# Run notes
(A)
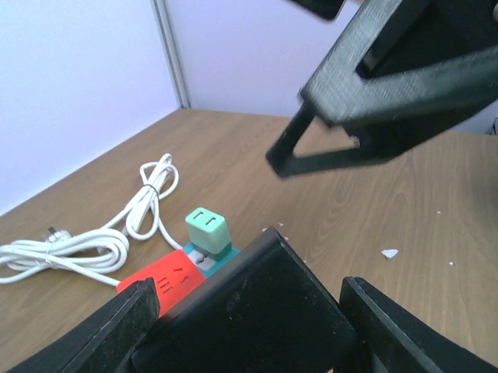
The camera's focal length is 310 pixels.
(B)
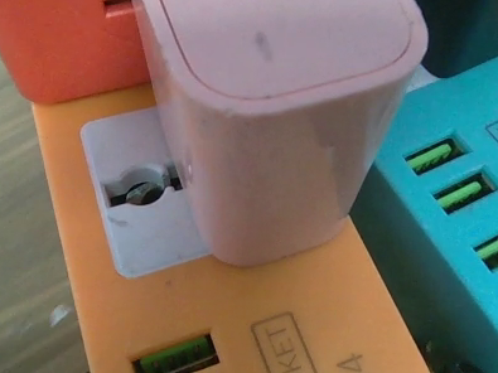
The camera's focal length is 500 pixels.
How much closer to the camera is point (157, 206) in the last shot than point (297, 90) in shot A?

598 mm

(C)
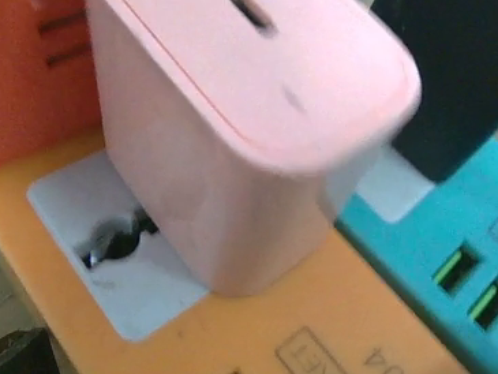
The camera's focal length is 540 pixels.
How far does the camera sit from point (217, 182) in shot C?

about 61 mm

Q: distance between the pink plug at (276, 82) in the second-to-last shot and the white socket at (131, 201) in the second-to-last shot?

about 48 mm

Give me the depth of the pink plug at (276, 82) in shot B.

about 48 mm

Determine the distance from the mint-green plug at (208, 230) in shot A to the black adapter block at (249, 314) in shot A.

about 230 mm

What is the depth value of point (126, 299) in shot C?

about 87 mm

